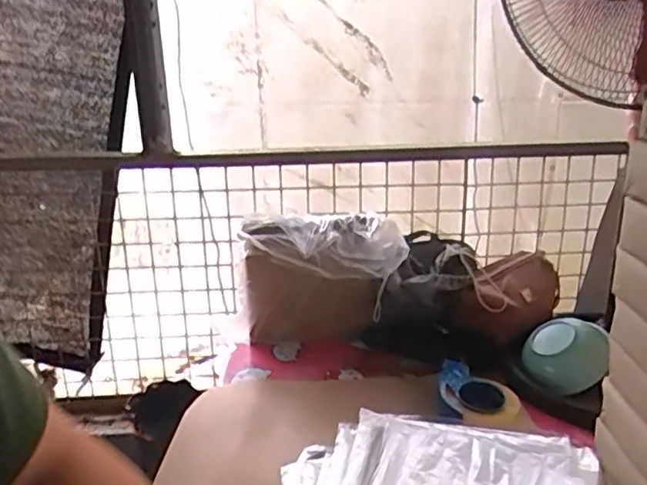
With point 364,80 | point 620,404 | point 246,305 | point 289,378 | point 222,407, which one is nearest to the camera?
point 620,404

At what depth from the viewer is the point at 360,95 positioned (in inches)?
82.94

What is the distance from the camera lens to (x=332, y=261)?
1178mm

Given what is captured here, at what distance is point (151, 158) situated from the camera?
1.182 meters

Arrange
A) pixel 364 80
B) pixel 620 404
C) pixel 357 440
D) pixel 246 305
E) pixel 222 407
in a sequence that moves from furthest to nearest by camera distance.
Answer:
pixel 364 80
pixel 246 305
pixel 222 407
pixel 357 440
pixel 620 404

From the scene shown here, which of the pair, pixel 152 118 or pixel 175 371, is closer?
pixel 152 118

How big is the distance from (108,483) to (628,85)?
2.786 feet

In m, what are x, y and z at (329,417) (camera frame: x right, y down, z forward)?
(0.010, 0.291, 1.011)

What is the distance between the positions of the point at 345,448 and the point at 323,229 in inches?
17.66

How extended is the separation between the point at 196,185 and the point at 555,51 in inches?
27.99

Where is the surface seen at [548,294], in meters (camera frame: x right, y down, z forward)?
(0.466, 0.108, 1.261)

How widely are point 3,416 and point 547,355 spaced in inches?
37.19

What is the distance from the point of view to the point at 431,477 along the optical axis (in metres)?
0.799

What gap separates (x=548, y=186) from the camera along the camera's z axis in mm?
1290

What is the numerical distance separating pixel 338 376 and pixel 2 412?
0.883 m

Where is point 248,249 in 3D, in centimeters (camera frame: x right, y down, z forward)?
(-15.3, 1.5, 124.4)

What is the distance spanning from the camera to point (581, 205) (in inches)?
52.26

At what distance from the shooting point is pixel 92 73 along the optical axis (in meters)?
1.426

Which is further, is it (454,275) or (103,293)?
(103,293)

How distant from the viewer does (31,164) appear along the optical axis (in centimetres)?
129.8

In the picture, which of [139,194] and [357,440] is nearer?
[357,440]

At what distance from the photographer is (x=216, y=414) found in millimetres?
1028

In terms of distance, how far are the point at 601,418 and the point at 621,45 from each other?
0.511m
